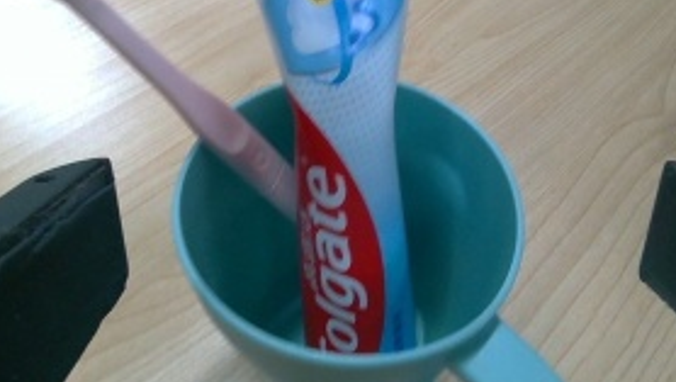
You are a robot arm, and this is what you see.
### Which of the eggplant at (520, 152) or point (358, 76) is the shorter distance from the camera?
no eggplant visible

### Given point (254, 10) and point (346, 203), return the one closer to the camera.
point (346, 203)

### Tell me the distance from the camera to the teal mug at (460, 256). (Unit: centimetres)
~16.5 cm

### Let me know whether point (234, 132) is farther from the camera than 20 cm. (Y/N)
N

